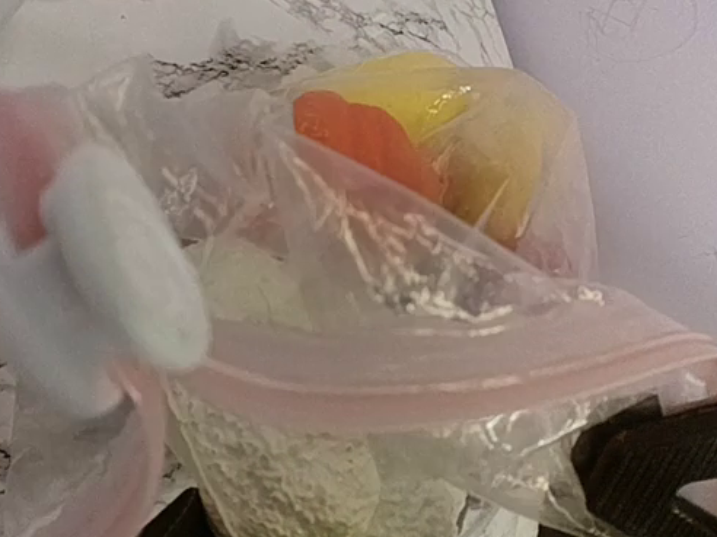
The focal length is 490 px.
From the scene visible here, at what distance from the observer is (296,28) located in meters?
0.25

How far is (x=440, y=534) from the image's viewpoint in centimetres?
8.6

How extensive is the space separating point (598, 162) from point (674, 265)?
0.493ft

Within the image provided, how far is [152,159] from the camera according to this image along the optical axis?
0.546 ft

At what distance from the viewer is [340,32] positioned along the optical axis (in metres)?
0.28

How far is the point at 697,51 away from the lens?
0.44 metres

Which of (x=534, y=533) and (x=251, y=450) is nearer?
(x=251, y=450)

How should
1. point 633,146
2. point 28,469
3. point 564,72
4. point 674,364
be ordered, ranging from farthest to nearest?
point 564,72, point 633,146, point 28,469, point 674,364

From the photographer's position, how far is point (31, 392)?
11.9cm

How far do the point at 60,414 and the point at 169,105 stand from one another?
0.395 ft

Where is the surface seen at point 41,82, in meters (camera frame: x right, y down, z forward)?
(-0.109, -0.063, 0.136)

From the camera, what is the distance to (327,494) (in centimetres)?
8.3

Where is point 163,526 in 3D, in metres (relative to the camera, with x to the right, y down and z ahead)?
(-0.035, 0.046, 0.076)

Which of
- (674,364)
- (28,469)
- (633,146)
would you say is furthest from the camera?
(633,146)

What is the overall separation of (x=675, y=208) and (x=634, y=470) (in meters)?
0.52

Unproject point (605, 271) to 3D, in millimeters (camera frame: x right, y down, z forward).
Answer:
(286, 4, 522)

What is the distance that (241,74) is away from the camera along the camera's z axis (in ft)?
0.69

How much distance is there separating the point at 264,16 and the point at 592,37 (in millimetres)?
468

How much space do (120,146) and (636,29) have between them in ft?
1.91

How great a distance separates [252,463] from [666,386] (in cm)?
7.1

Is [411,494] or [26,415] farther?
[26,415]

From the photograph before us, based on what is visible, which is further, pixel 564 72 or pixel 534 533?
pixel 564 72

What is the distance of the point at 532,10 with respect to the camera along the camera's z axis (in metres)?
0.56
